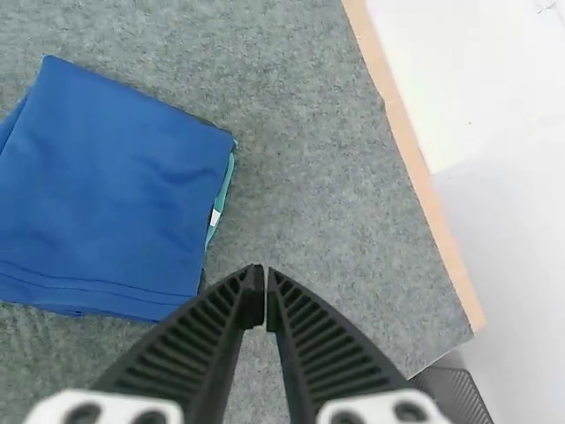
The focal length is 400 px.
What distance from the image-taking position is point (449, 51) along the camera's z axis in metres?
0.453

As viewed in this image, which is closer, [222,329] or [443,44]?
[222,329]

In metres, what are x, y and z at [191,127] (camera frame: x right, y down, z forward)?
(-0.076, -0.065, 0.305)

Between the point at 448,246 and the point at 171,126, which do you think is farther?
the point at 448,246

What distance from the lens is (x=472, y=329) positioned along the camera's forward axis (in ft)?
1.517

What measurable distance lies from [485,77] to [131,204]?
1.253 ft

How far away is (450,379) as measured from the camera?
0.959m

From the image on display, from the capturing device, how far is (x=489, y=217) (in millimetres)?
563

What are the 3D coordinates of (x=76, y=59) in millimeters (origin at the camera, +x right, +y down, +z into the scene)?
(-181, -129, 338)

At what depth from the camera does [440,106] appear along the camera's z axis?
483 millimetres

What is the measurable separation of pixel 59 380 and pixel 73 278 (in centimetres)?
8.3

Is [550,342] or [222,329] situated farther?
[550,342]

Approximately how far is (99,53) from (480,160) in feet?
1.389

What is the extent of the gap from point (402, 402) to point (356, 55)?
47.4 cm

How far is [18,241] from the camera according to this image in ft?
0.806

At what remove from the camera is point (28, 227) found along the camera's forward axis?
0.252 metres

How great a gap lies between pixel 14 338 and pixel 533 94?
0.502 metres

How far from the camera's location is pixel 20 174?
0.836ft

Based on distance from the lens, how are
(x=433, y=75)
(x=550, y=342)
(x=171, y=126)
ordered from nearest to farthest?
(x=171, y=126) → (x=433, y=75) → (x=550, y=342)

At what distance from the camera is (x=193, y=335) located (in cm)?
9.7

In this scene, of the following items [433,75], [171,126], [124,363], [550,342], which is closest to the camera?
[124,363]

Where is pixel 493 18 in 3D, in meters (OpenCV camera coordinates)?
(0.207, -0.197, 0.406)

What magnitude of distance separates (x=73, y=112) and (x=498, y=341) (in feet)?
2.646
